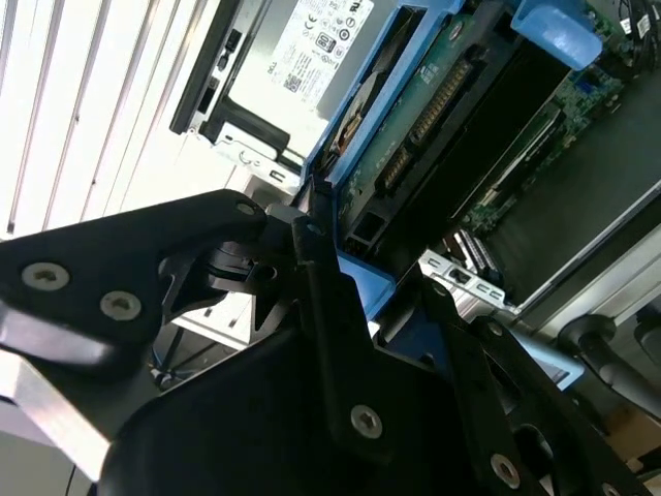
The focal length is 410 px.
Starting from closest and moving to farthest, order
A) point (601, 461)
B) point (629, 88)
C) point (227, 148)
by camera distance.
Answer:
point (601, 461)
point (227, 148)
point (629, 88)

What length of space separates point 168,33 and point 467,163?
40.7cm

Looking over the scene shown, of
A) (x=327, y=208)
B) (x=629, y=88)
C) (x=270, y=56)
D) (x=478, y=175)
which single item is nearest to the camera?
(x=478, y=175)

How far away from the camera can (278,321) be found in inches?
3.84

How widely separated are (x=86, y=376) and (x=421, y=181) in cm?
9.5

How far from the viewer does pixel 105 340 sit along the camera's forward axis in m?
0.06

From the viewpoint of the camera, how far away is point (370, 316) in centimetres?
13.1

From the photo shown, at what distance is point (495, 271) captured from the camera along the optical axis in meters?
0.39

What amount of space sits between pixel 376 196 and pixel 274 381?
6.9 cm

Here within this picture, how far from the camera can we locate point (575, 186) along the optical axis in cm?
40.6

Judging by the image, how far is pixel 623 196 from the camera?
0.34 meters

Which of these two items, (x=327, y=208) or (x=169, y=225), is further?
(x=327, y=208)

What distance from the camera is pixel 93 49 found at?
1.379 feet

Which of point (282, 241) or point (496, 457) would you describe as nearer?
point (496, 457)

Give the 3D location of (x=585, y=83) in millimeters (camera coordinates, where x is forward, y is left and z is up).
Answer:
(409, -259, 164)

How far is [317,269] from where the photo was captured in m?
0.10

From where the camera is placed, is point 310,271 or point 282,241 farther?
point 282,241

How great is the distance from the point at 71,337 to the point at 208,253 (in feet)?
0.14

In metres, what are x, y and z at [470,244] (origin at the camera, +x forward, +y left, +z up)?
(0.466, -0.161, 0.002)

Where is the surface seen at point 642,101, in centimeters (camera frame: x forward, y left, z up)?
(38.1, -29.6, 13.6)

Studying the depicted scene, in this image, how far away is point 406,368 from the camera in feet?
0.29

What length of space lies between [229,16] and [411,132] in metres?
0.19

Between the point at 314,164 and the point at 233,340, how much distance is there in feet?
1.63
